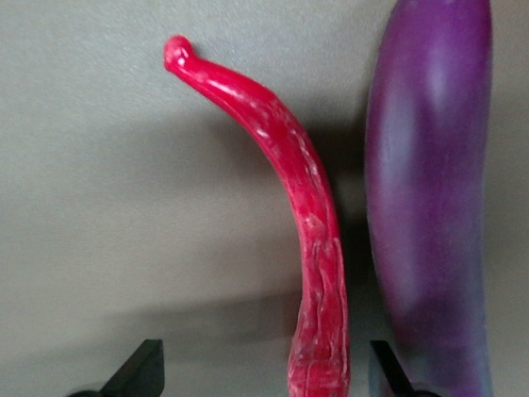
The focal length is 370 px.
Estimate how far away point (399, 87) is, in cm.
11.5
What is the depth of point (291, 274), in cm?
15.9
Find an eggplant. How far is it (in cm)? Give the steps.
Position in the image: (434, 198)
Edges: (366, 198), (483, 198)
Apparent size = 483 - 366 = 117 px
Real size ≈ 4.1 cm
Depth = focal length * real size / apparent size = 370 * 4.1 / 117 = 13.0 cm
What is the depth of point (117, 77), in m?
0.131
